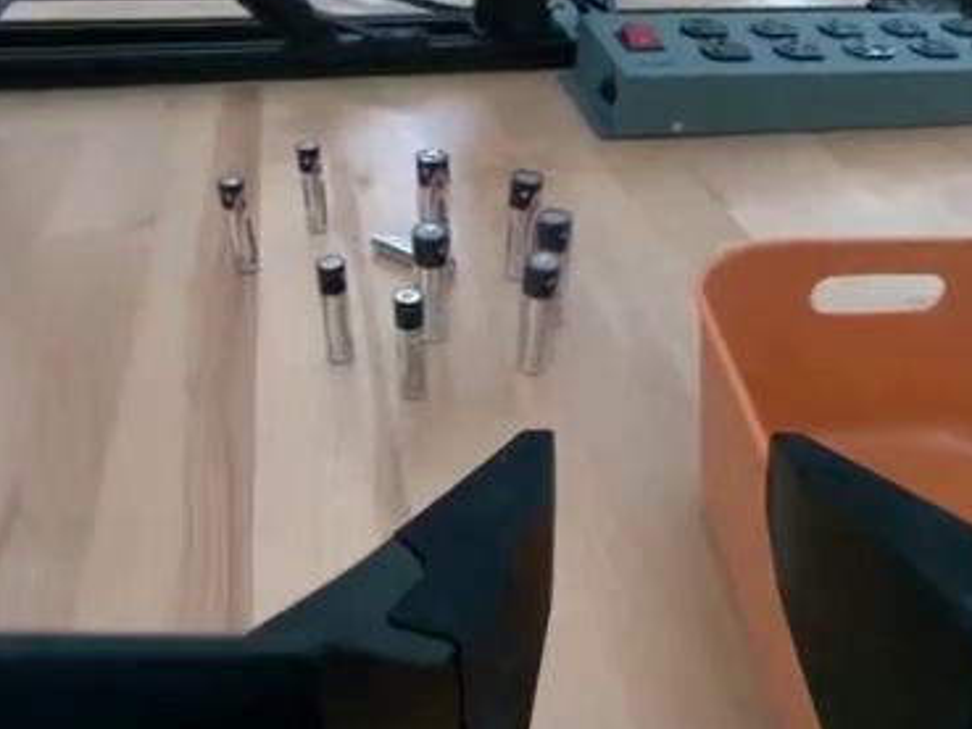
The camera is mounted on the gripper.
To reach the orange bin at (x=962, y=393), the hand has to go right.
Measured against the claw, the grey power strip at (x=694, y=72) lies right.
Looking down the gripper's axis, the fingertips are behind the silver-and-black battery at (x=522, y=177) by 26.1 cm.
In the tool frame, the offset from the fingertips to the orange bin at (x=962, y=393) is 12.2 cm to the right, 7.7 cm down and 17.4 cm forward.
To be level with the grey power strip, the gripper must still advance 42.4 cm.
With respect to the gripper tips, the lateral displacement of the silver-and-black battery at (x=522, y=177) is 3.7 cm to the left.
